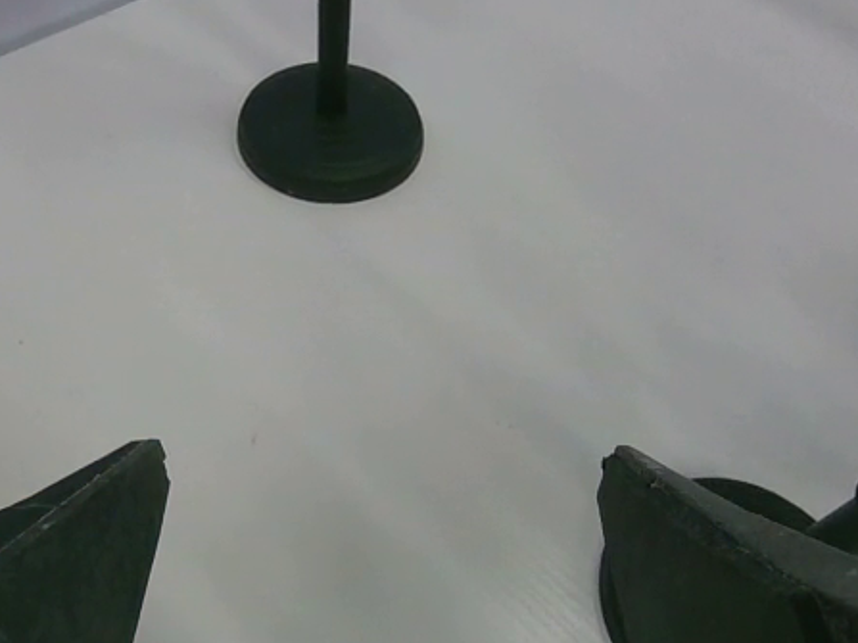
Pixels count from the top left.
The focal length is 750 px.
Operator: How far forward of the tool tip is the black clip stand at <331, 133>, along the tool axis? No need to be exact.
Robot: 30 centimetres
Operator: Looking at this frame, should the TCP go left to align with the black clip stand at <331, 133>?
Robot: Yes
